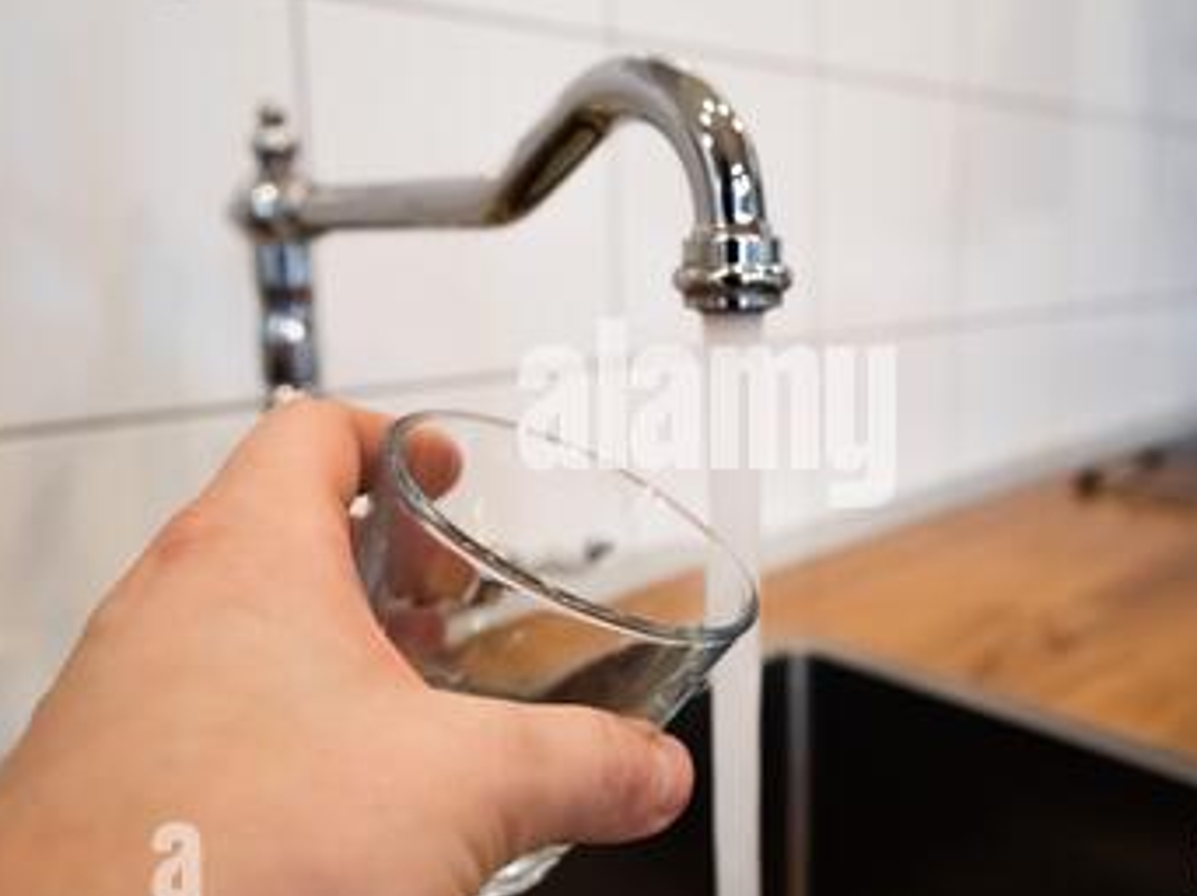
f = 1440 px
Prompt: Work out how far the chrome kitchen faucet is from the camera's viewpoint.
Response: 53.2 cm

